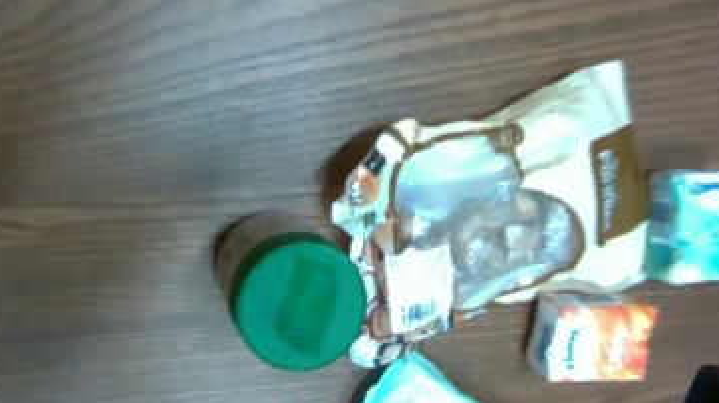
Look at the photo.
Query: What is the direct line distance between the white barcode label seen at (420, 268) and the dark green lid seen at (300, 302)?
A) 9.7 centimetres B) 19.3 centimetres
Result: A
Query: width of the white barcode label seen at (420, 268)?
A) 7.2 centimetres B) 13.2 centimetres C) 3.9 centimetres
Result: C
Query: For this photo, is the white barcode label seen at (420, 268) or the dark green lid closer to the camera?
A) the dark green lid B) the white barcode label
Result: A
Query: I need the width of the dark green lid.
A) 6.2 centimetres B) 4.4 centimetres C) 8.8 centimetres
Result: A
